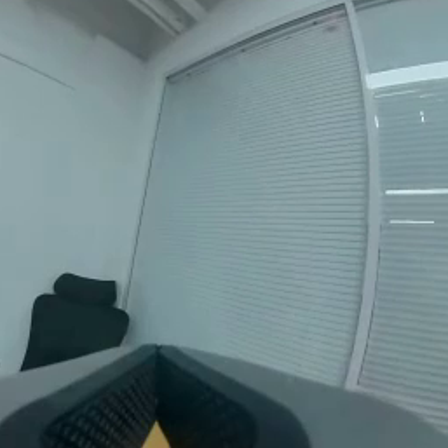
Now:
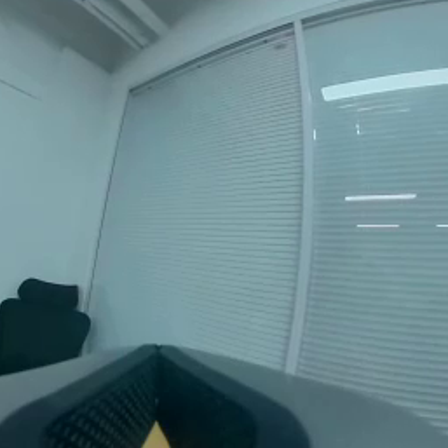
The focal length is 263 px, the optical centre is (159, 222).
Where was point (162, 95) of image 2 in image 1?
[203, 81]
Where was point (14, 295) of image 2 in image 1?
[50, 290]
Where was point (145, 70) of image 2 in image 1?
[182, 57]
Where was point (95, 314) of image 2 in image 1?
[133, 311]
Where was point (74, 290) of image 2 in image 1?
[111, 286]
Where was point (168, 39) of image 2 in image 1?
[206, 23]
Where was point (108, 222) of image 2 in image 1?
[148, 215]
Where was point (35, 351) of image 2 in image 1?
[71, 349]
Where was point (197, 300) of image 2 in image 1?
[249, 299]
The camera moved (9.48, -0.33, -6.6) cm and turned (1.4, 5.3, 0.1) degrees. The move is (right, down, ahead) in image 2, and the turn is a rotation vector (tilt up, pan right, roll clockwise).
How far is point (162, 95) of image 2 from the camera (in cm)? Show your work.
Same point in image 1: (203, 81)
Lens distortion: too large to triangulate
Depth ≈ 142.0 cm
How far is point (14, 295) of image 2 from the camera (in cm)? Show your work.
Same point in image 1: (50, 290)
Lens distortion: too large to triangulate
Depth ≈ 139.6 cm
